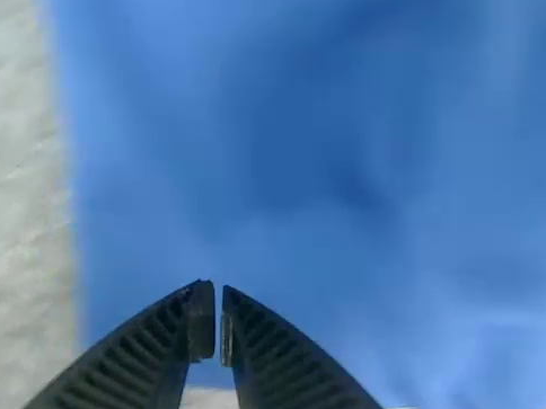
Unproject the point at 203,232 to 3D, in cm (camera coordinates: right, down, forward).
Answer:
(-2.2, 0.9, 15.9)

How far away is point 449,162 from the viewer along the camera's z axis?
155 mm

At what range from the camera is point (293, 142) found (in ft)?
0.49

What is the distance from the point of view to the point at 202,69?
0.461 ft

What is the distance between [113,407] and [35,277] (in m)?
0.09

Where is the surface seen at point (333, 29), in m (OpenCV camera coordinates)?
(0.016, -0.047, 0.139)

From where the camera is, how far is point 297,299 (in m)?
0.17

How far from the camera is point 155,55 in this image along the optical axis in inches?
5.45

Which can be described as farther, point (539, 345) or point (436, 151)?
point (539, 345)

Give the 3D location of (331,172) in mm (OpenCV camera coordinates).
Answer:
(17, -9, 154)

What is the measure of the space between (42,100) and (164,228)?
50 mm

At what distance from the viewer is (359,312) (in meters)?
0.17

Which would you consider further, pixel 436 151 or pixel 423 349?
pixel 423 349

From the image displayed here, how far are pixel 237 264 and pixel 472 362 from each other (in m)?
0.09

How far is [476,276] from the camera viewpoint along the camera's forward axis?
0.557 feet

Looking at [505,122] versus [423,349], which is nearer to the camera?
[505,122]

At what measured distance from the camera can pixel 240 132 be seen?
14.8 centimetres

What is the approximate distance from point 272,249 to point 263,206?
1.5 centimetres

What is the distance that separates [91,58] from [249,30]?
0.04 meters

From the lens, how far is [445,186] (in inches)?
6.20

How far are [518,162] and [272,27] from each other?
8.3cm
